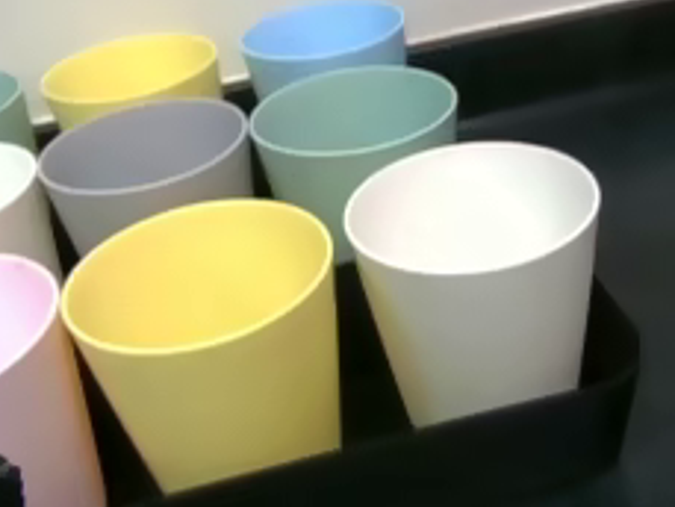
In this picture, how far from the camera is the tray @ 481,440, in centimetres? 27.1 centimetres
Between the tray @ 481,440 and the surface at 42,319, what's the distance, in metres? 0.130 metres
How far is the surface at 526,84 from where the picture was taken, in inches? 19.7 inches
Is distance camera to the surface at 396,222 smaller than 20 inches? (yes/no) Yes
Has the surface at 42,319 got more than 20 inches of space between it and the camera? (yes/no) No
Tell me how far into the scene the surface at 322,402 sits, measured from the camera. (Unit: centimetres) 27.6 centimetres
